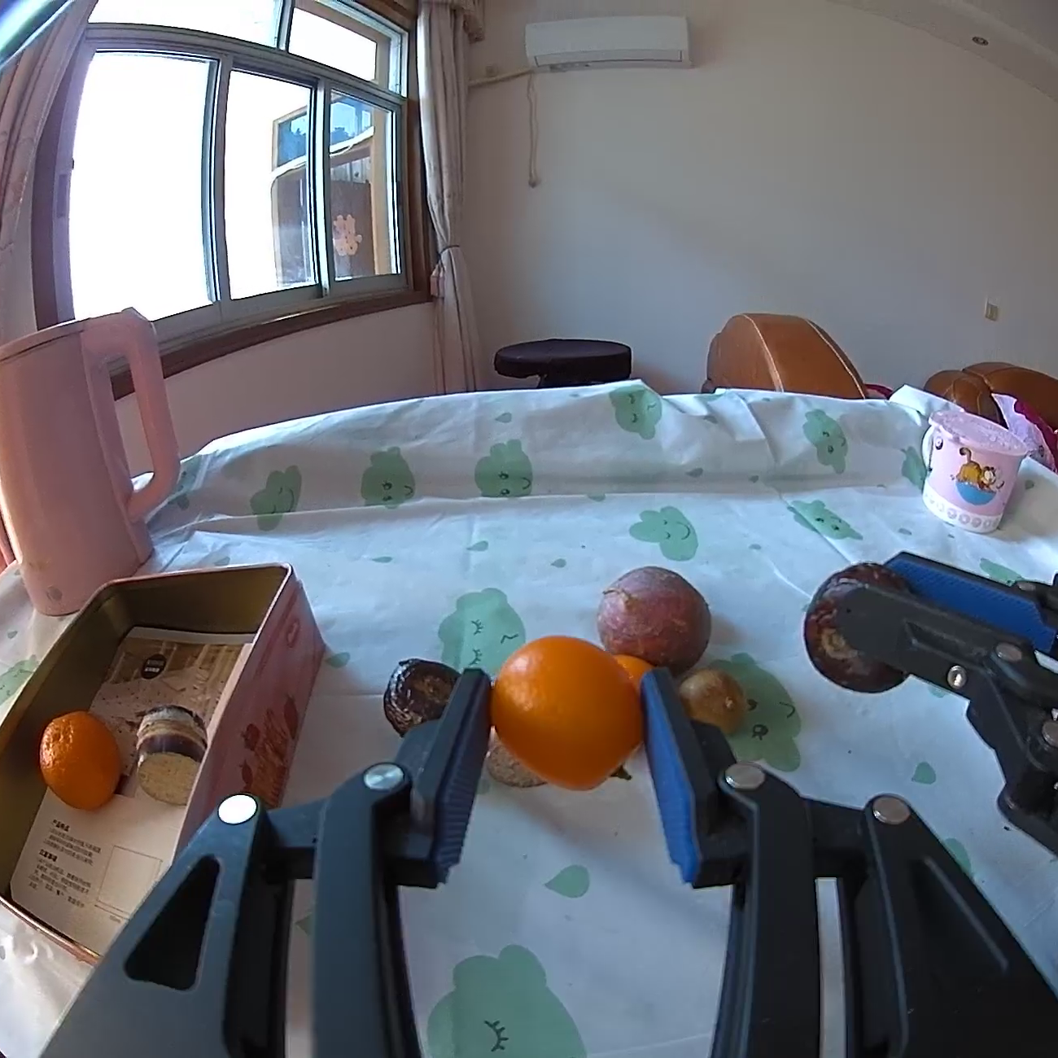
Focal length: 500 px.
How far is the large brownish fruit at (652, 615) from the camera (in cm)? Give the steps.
Real size ≈ 4.8 cm
Edge pixels: (602, 598), (710, 636)
Size in the image = √((710 − 602)² + (636 − 598)²) = 114 px
Depth = focal length × real size / size in the image = 500 × 4.8 / 114 = 21.1 cm
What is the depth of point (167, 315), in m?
0.86
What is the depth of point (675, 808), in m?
0.08
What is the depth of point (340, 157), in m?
1.36
